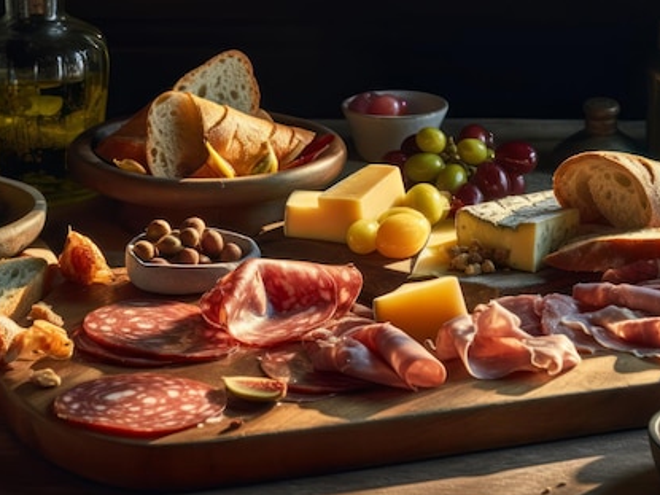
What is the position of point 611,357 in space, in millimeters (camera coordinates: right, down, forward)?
(410, 160, 2423)

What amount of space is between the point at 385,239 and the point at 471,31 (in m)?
1.23

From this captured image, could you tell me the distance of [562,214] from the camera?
2835 mm

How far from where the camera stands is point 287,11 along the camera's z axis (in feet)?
12.8

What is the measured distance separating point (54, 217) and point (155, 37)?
2.76 feet

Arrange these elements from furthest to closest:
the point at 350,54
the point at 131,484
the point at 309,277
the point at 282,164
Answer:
the point at 350,54
the point at 282,164
the point at 309,277
the point at 131,484

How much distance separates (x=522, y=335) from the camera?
94.5 inches

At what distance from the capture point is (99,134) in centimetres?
322

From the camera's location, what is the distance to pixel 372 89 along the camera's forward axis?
3990 millimetres

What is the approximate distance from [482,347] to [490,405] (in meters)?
0.15

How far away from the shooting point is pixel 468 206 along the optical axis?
9.93 ft

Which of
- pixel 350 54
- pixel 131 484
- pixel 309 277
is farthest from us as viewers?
pixel 350 54

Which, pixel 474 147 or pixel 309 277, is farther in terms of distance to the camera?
pixel 474 147

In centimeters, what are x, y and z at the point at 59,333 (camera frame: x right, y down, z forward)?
(-39, 12, 241)

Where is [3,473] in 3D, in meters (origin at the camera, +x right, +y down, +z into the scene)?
(-0.44, 0.30, 2.23)

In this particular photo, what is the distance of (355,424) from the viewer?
2213mm

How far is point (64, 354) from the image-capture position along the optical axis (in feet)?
7.90

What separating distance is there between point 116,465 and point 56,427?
103 mm

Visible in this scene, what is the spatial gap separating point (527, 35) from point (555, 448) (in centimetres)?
182

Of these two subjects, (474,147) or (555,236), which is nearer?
(555,236)

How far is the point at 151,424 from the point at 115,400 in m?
0.09

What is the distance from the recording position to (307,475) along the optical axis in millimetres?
2229

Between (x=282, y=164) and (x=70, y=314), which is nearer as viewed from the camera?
(x=70, y=314)
